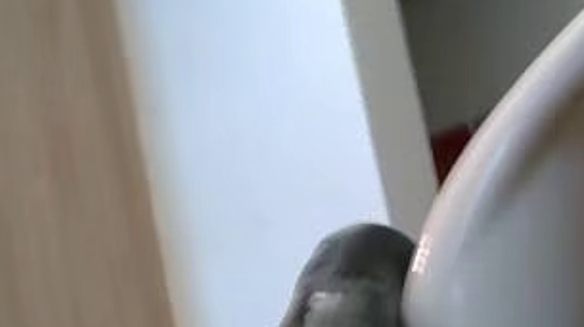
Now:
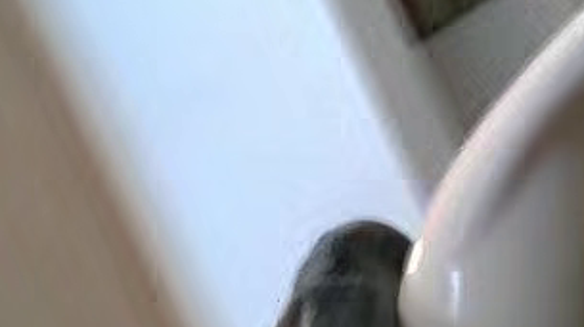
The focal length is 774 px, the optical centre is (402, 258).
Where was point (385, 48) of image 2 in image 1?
hidden
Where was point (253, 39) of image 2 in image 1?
[319, 195]
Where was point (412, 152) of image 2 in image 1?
hidden
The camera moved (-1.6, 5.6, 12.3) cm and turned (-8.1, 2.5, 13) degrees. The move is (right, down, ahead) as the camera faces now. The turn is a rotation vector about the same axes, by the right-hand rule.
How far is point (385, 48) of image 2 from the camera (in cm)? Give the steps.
Match in image 1: hidden, so can't triangulate
Depth by eye ≈ 91.5 cm
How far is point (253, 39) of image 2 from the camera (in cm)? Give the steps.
Match in image 1: (319, 195)
Lens distortion: small
Without the rotation = (319, 195) rotated by (8.1, -2.5, -13) degrees = (258, 108)
Shift in y = 108 - 39 = 69 px
Pixels from centre = 108 - 258 = -150 px
Depth = (focal length × move down - pixels from centre × move ahead) / shift = (774 × 5.6 - (-150) × 12.3) / 69 = (4334.4 - (-1845)) / 69 = 6179.4 / 69 = 89.6 cm
